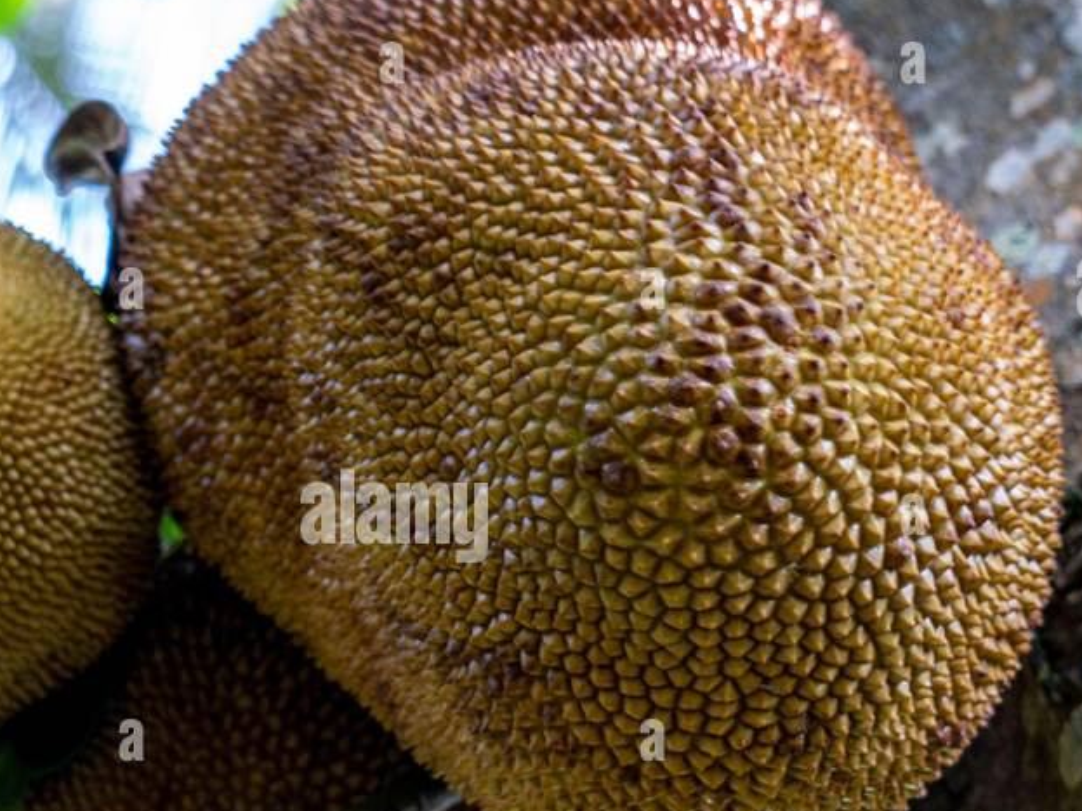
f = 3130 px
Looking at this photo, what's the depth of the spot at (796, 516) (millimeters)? Around 928 mm
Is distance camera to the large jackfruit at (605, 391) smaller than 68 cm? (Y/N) N
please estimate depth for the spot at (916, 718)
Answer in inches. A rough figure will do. Around 38 in
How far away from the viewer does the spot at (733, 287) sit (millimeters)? Around 938 mm
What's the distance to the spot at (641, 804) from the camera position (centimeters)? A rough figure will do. Around 97 cm
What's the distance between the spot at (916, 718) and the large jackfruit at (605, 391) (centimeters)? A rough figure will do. Around 14 cm
